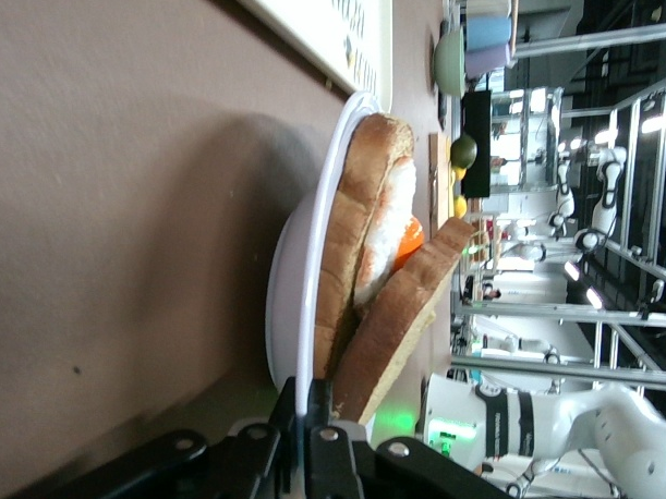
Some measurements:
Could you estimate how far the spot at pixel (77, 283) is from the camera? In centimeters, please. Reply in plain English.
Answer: Measured from the camera, the spot at pixel (77, 283) is 11.2 centimeters away.
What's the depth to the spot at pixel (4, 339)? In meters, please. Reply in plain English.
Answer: In camera coordinates, the spot at pixel (4, 339) has a depth of 0.094 meters.
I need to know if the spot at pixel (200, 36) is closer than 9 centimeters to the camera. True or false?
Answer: false
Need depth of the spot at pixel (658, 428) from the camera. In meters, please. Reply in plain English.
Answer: The spot at pixel (658, 428) is at a depth of 0.625 meters.
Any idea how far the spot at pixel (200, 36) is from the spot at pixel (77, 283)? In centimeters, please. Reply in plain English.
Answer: The spot at pixel (200, 36) and the spot at pixel (77, 283) are 10.3 centimeters apart.
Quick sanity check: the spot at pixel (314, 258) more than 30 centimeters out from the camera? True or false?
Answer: false
